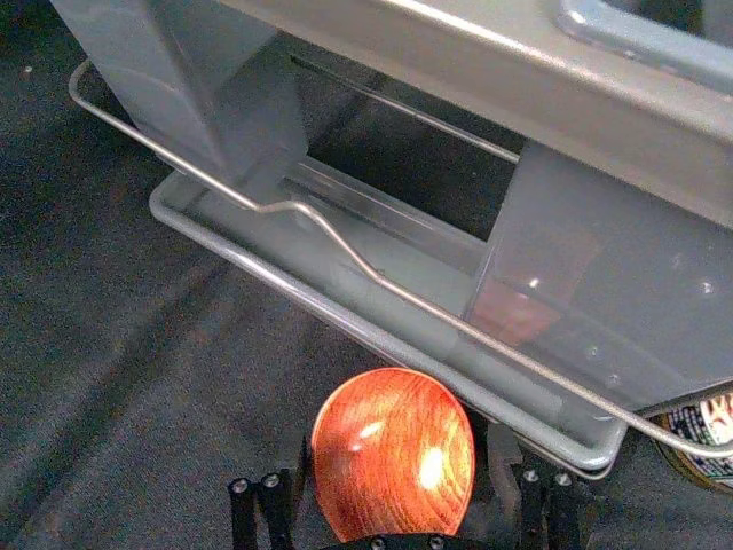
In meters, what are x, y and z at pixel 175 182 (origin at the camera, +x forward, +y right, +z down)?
(0.225, -0.095, -0.047)

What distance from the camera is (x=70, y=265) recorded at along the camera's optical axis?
229 millimetres

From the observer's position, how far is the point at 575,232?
0.279ft

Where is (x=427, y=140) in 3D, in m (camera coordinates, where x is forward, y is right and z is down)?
(0.262, 0.036, -0.079)

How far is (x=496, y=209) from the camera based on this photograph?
0.242 meters

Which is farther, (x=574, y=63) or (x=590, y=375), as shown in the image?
(x=590, y=375)

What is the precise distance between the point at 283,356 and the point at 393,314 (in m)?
0.054

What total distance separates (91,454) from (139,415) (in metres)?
0.024

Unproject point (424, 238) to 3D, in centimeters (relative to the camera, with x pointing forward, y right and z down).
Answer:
(22.3, 2.9, -1.8)

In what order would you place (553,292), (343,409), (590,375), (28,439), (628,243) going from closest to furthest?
(628,243), (553,292), (590,375), (343,409), (28,439)

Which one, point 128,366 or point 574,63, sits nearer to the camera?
point 574,63

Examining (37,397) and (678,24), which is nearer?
(678,24)

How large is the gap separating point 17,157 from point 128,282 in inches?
4.53

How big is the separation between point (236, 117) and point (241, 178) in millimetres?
27

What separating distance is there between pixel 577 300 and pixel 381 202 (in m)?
0.135

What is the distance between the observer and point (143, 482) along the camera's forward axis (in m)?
0.187

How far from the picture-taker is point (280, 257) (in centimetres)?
22.2

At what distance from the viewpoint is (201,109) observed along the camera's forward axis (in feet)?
0.451

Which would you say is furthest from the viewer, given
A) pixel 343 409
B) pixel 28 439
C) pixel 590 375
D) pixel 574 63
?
pixel 28 439

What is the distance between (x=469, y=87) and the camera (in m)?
0.062

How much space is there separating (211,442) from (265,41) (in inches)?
6.24

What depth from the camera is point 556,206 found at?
0.271ft

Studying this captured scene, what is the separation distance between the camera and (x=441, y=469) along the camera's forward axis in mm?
167
